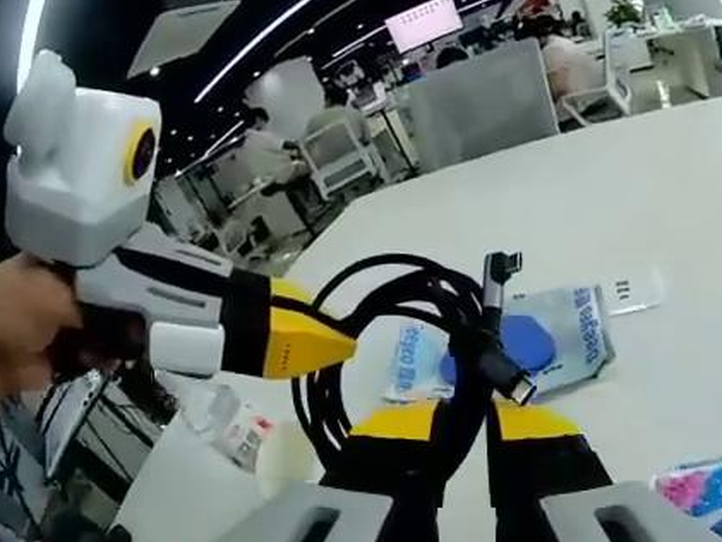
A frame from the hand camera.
Prompt: So is the point at (x=244, y=102) further from the camera than 8 feet, would you say? True or false?
Response: true

Prompt: Work out how far the point at (x=294, y=74) is from the camera's viewpoint.
Response: 15.9 feet

Prompt: From the camera's viewpoint, is the point at (x=381, y=244) closer in than the point at (x=352, y=168)? True or false?
Response: true

Prompt: Distance from the point at (x=715, y=33) to the point at (x=294, y=74)?
Response: 17.0 feet

Prompt: I want to know how far the point at (x=715, y=33) is from the camera.
Response: 3.7 feet

Prompt: hey which is further back, the point at (x=441, y=16) or the point at (x=676, y=177)
Response: the point at (x=441, y=16)

Prompt: What is the direct line distance between the point at (x=381, y=244) and the point at (x=676, y=177)?
Response: 1.8 feet

